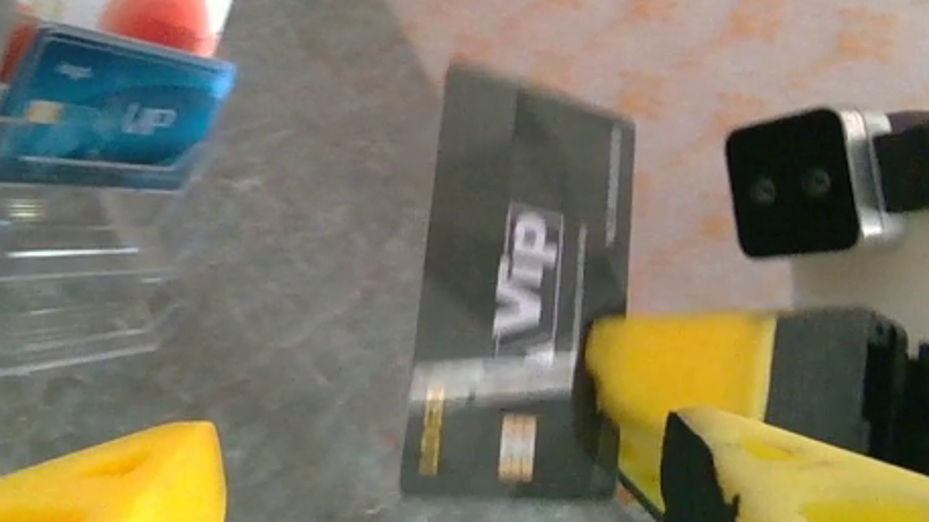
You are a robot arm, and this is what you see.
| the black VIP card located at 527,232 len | 3 inches. |
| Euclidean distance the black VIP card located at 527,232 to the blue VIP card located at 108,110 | 7 inches. |
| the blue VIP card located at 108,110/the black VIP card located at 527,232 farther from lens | The blue VIP card. |
